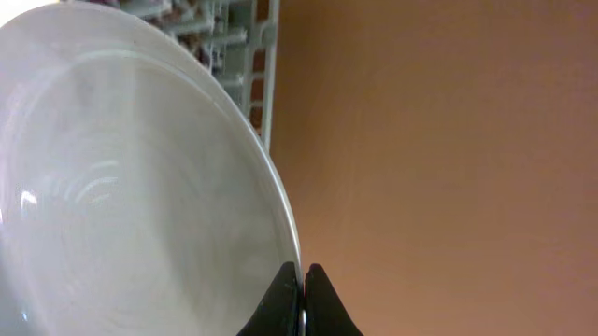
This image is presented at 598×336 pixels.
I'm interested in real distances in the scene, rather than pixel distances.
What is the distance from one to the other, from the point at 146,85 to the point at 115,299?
91 mm

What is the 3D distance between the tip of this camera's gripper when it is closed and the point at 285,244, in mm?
21

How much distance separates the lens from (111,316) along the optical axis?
129 millimetres

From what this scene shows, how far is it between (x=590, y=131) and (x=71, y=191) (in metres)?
0.456

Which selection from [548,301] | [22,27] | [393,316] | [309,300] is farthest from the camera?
[393,316]

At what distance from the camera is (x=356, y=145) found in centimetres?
43.6

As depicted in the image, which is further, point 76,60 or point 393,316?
point 393,316

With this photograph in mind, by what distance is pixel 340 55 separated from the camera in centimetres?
42.7

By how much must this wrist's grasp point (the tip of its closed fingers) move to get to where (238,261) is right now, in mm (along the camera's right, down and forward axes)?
(-23, 3, 28)

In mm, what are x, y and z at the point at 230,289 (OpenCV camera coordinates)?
(-27, 51, 124)

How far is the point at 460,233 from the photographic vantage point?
0.389 metres

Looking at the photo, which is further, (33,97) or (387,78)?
(387,78)

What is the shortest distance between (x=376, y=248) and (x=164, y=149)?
1.252 feet

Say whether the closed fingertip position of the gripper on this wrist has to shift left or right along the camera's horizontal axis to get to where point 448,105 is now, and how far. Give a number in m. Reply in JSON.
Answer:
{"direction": "right", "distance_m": 0.190}

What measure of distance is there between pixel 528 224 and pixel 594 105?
14.4 centimetres

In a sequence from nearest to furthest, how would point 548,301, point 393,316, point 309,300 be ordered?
point 309,300
point 548,301
point 393,316

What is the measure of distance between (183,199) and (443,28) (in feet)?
1.243

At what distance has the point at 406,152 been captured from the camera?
0.405 meters

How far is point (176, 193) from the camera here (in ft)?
0.414

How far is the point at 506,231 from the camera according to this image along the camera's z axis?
14.42 inches

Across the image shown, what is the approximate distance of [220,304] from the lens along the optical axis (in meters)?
0.126

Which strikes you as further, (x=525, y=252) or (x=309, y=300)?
(x=525, y=252)

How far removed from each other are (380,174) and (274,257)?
336 mm

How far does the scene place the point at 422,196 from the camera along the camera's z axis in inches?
15.94

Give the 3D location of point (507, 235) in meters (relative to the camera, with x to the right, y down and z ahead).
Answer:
(0.258, 0.084, 0.366)

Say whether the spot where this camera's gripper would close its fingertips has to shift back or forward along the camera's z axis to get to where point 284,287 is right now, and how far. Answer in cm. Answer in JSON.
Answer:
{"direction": "back", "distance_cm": 2.0}

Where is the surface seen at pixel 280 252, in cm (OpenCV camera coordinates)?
(-0.6, 3.2, 11.5)
